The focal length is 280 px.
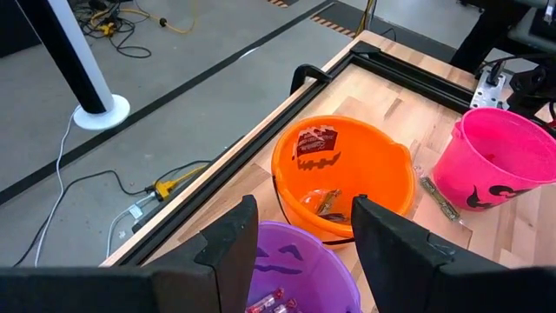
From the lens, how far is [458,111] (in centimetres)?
62.1

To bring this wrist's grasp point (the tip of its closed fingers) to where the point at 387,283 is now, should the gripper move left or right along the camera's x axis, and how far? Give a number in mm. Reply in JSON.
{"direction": "right", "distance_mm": 20}

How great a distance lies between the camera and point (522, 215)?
471 mm

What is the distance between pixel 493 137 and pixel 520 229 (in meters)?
0.155

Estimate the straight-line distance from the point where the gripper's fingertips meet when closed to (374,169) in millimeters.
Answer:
302

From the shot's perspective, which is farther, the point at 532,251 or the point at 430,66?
the point at 430,66

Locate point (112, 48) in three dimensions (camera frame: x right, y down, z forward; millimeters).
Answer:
(-1235, -816, 2050)

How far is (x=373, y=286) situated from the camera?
0.284 feet

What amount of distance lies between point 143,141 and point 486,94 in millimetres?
1526

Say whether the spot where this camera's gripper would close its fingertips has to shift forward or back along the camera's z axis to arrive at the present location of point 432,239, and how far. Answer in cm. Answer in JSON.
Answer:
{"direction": "back", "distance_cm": 3.9}

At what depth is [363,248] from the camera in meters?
0.094

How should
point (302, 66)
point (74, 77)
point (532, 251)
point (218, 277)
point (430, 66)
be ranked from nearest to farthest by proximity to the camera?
point (218, 277) < point (532, 251) < point (302, 66) < point (430, 66) < point (74, 77)

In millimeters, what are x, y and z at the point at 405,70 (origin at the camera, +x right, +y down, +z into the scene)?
(304, -215, 681)

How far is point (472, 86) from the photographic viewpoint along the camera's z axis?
2.216ft

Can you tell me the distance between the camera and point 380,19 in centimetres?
275.0

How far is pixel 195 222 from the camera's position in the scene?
408mm

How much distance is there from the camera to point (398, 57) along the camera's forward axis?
2.312ft

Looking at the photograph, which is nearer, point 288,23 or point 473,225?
point 473,225

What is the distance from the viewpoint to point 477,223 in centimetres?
45.2

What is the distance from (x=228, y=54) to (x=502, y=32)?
5.757ft

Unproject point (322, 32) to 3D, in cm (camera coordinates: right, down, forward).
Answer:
(37.2, -111.4, 246.9)

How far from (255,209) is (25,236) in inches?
61.33

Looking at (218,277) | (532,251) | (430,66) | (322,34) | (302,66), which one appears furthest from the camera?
(322,34)

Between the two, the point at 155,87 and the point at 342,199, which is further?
the point at 155,87

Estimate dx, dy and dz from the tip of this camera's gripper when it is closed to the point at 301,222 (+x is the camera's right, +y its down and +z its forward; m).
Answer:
(0.011, 0.046, 0.183)

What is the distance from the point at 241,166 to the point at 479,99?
1.782ft

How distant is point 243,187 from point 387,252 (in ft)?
1.264
